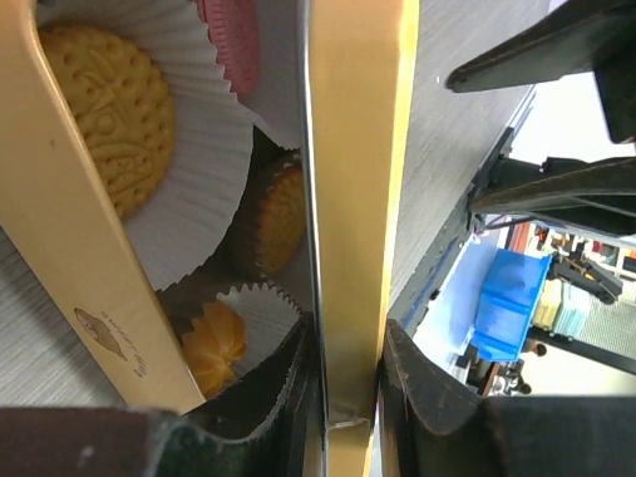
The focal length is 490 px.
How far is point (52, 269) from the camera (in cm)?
12.4
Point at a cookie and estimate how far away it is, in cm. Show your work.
Pixel: (114, 88)
Edge pixels: (86, 26), (158, 184)
Apparent size = √((158 - 86)² + (184 - 26)²) = 174 px
Physical size ≈ 4.7 cm
Depth = focal length · physical size / apparent size = 490 · 4.7 / 174 = 13.2 cm
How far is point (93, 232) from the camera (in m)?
0.105
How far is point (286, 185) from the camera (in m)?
0.203
